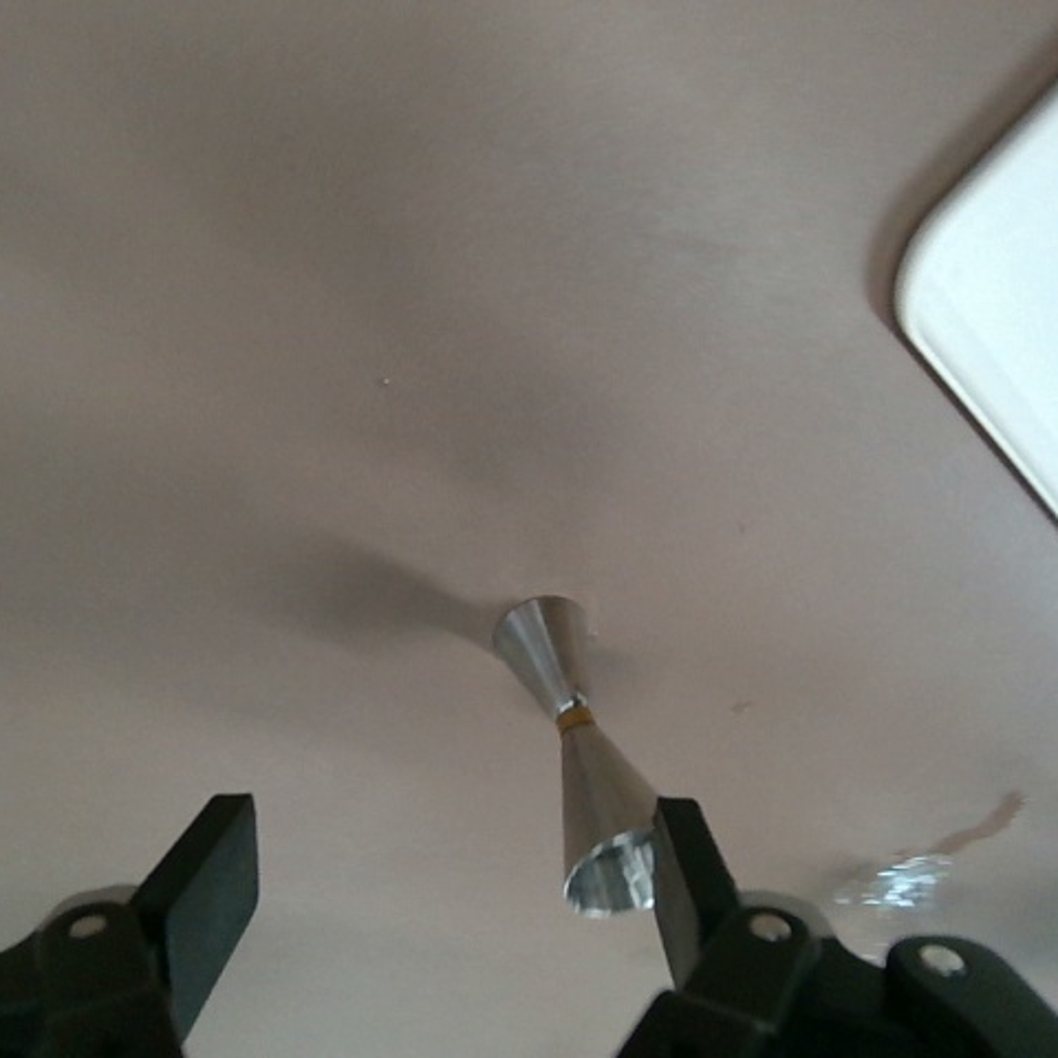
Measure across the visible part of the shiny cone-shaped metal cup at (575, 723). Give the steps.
Physical size ~ 12.2 cm
Edge pixels: (540, 599), (628, 908)
Size in pixels = sqrt((628 - 540)**2 + (908 - 599)**2) = 321 px
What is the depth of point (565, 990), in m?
0.600
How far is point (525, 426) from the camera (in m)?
0.299
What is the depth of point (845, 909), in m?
0.655
